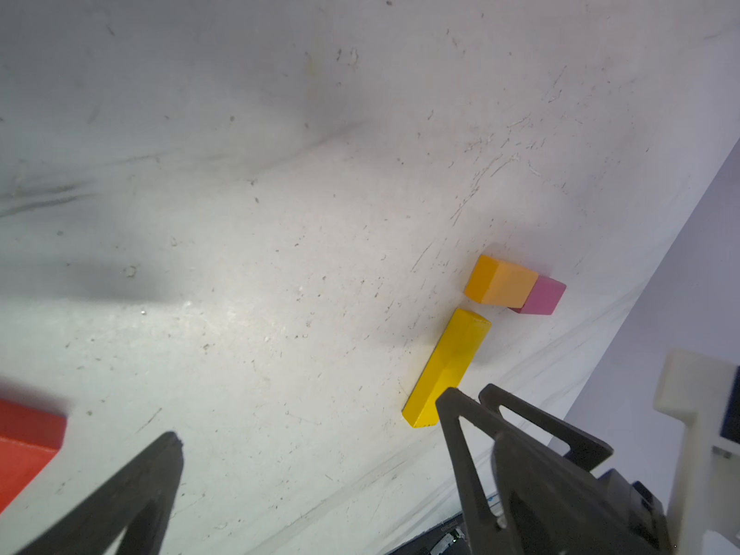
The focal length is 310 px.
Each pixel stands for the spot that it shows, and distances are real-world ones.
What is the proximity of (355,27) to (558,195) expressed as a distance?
7.93 inches

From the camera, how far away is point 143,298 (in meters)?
0.109

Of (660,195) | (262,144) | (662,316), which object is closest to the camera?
(262,144)

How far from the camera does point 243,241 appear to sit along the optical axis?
0.122 metres

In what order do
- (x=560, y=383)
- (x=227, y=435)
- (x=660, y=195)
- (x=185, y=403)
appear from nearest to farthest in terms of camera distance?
(x=185, y=403) → (x=227, y=435) → (x=660, y=195) → (x=560, y=383)

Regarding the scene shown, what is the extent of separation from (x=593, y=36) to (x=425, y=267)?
163 millimetres

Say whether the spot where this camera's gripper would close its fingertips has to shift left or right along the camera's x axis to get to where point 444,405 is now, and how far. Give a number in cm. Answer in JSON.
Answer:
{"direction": "right", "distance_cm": 5.4}

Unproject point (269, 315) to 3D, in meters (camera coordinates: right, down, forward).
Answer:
(-0.048, 0.017, 0.144)

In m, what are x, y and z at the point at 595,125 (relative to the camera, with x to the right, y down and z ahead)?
(0.160, -0.102, 0.240)

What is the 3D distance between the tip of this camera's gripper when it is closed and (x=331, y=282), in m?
0.079

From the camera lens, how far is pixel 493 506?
1.511ft

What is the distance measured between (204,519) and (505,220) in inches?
10.11

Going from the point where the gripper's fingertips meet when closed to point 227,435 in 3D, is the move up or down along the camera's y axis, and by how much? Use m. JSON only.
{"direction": "down", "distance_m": 0.029}

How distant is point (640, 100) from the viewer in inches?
10.30

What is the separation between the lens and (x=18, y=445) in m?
0.091

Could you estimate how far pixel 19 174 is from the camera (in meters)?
0.078

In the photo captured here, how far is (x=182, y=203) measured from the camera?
0.343ft

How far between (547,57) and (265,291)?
194 millimetres

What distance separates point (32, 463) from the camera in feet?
0.315

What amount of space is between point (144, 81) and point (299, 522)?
270mm

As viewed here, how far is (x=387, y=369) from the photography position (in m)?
0.216

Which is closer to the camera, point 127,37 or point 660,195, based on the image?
point 127,37

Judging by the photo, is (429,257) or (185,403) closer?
(185,403)

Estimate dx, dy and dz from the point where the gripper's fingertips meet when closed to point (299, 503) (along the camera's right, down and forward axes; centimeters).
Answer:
(-4.2, 10.3, 12.6)

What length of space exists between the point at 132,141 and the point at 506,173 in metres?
0.196

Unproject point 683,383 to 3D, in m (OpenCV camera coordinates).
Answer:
(0.145, 0.046, 0.161)

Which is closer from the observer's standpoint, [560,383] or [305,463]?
[305,463]
